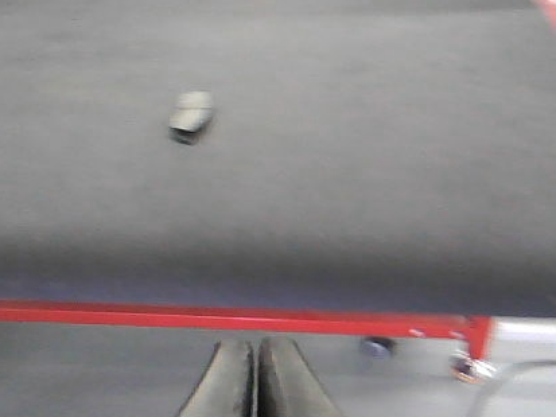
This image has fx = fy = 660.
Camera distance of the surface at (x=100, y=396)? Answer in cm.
~145.8 centimetres
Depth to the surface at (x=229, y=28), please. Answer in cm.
~102.2 centimetres
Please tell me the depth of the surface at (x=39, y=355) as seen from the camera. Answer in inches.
~61.3 inches
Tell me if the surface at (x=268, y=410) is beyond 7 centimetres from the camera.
yes
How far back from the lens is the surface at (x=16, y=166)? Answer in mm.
~690 millimetres
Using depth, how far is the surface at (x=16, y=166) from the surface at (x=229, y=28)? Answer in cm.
~45.1 centimetres
